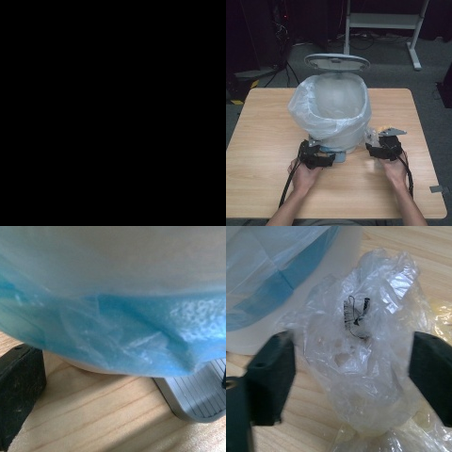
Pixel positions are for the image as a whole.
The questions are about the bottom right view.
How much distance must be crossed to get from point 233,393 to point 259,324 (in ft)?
0.24

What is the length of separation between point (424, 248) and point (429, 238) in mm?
20

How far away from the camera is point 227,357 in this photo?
167mm

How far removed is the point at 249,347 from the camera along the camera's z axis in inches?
5.91

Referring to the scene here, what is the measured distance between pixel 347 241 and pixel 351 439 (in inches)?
5.37

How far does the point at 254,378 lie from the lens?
6.8 cm

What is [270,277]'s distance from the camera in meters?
0.10

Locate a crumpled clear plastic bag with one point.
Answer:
(362, 343)

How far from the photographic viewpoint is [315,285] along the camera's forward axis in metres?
0.13

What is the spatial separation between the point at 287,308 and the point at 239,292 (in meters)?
0.03

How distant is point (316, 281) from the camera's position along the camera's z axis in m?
0.13

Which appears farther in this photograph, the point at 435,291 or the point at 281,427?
the point at 435,291

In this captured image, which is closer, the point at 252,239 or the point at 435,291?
the point at 252,239

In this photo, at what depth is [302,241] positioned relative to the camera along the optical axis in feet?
0.32

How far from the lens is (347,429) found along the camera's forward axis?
0.450ft

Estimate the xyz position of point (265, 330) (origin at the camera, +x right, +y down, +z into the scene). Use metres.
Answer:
(-0.047, -0.005, 0.131)

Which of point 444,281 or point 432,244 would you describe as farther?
point 432,244

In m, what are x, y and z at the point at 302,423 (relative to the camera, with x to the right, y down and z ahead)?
(-0.025, 0.058, 0.140)
